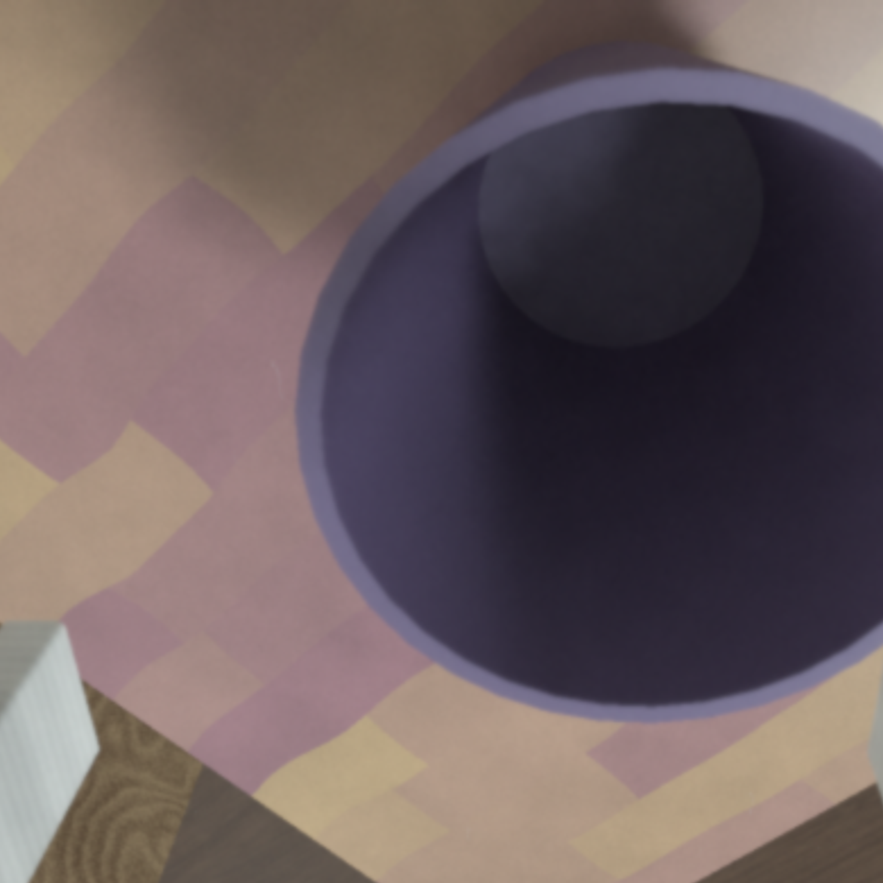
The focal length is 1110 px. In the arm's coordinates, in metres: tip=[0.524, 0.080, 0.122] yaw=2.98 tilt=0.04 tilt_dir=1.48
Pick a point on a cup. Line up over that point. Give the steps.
Cup: at (659, 390)
Going straight down, the gripper lands at: (503, 414)
Error right in the picture ≈ 0.029 m
Error up in the picture ≈ -0.004 m
Picture right, in the arm's axes = (cos(yaw), sin(yaw)) = (cos(2.98), sin(2.98)) = (-0.987, 0.161)
Picture up, in the arm's axes = (-sin(yaw), cos(yaw)) = (-0.161, -0.987)
Move = error right · picture right + error up · picture up = 0.029 · (-0.987, 0.161) + (-0.004) · (-0.161, -0.987) = (-0.028, 0.009) m
Goal = tip + move = (0.524, 0.080) + (-0.028, 0.009) = (0.496, 0.089) m
Distance to move = √((-0.028)² + 0.009²) = 0.029 m
Lined up already (within 0.02 m)? 0.029 ≥ 0.02, so no
